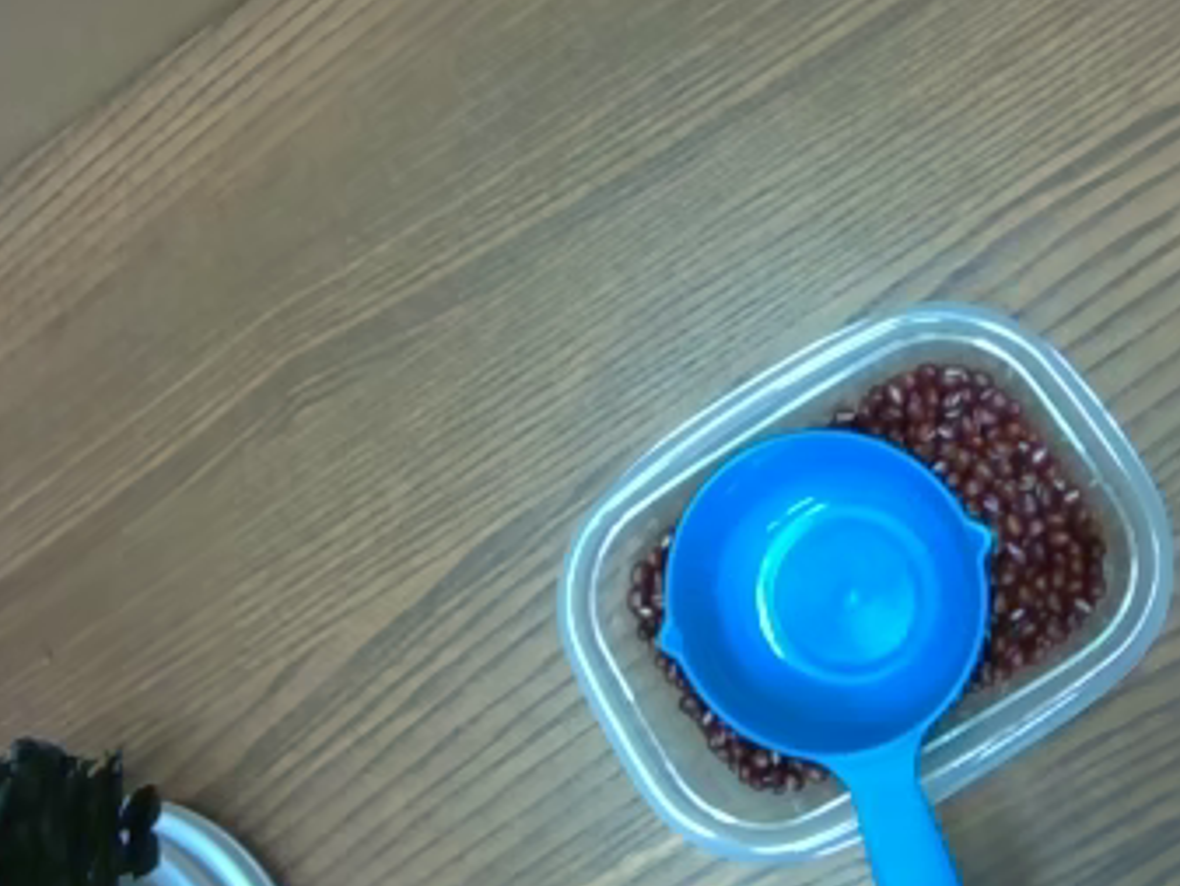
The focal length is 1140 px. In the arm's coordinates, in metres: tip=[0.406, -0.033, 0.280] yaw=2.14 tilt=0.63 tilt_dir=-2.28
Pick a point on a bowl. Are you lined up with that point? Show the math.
Bowl: at (747, 824)
Going straight down, the gripper lands at: (847, 661)
Offset right in the picture ~ -0.026 m
Offset up in the picture ~ -0.043 m
Picture right, in the arm's axes = (cos(yaw), sin(yaw)) = (cos(2.14), sin(2.14)) = (-0.539, 0.842)
Picture up, in the arm's axes = (-sin(yaw), cos(yaw)) = (-0.842, -0.539)
Move = offset right * picture right + offset up * picture up = -0.026 * (-0.539, 0.842) + (-0.043) * (-0.842, -0.539) = (0.050, 0.001) m
Target = tip + move = (0.406, -0.033) + (0.050, 0.001) = (0.456, -0.032) m
Length of the move = sqrt(0.050**2 + 0.001**2) = 0.050 m
Lined up (within 0.02 m)? 0.050 >= 0.02, so no
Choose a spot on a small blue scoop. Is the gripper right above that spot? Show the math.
Small blue scoop: at (828, 562)
Going straight down, the gripper lands at: (847, 661)
Offset right in the picture ~ -0.005 m
Offset up in the picture ~ 0.027 m
Picture right, in the arm's axes = (cos(yaw), sin(yaw)) = (cos(2.14), sin(2.14)) = (-0.539, 0.842)
Picture up, in the arm's axes = (-sin(yaw), cos(yaw)) = (-0.842, -0.539)
Move = offset right * picture right + offset up * picture up = -0.005 * (-0.539, 0.842) + 0.027 * (-0.842, -0.539) = (-0.020, -0.019) m
Target = tip + move = (0.406, -0.033) + (-0.020, -0.019) = (0.386, -0.052) m
Length of the move = sqrt((-0.020)**2 + (-0.019)**2) = 0.028 m
Lined up (within 0.02 m)? 0.028 >= 0.02, so no
